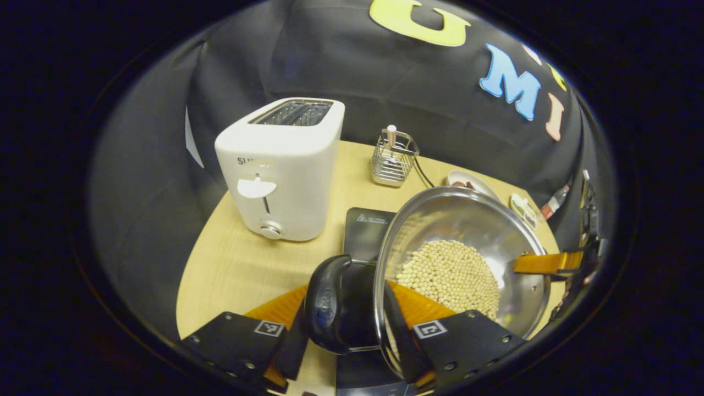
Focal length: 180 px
What distance is the spot at pixel (302, 77) from the camera at, in m? Digits only. Answer: 0.357
Please compute the straight-line distance between the spot at pixel (302, 77) and the spot at pixel (471, 96). In m, please. Digits only. Answer: 0.524
What's the z-distance of the spot at pixel (471, 96) from the camera, in m? Digits only. Answer: 0.364
How far into the scene is the spot at pixel (381, 195), counting from the camera, in m? Digits only. Answer: 0.370
